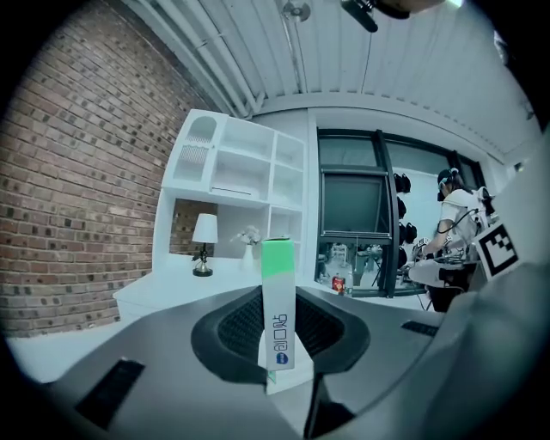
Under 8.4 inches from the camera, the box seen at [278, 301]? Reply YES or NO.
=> YES.
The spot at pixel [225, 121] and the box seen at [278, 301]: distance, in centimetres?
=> Best guess: 112.9 centimetres.
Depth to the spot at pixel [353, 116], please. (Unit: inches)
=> The spot at pixel [353, 116] sits about 49.5 inches away.
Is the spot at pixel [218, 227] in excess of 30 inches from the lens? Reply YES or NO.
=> YES.
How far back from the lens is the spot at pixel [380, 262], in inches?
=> It's 51.2 inches away.
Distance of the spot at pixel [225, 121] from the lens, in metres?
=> I'd say 0.789 metres.
